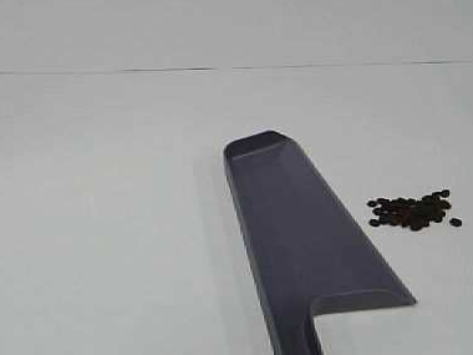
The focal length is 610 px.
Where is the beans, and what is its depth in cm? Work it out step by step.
Location: (412, 209)
Edges: (375, 217), (451, 207)
Size in the image = √((451 - 375)² + (217 - 207)²) = 77 px
Real size ≈ 6.4 cm
Depth = focal length × real size / size in the image = 610 × 6.4 / 77 = 50.7 cm
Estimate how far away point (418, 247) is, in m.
0.480
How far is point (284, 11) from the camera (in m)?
0.730
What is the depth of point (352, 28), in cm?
70.1
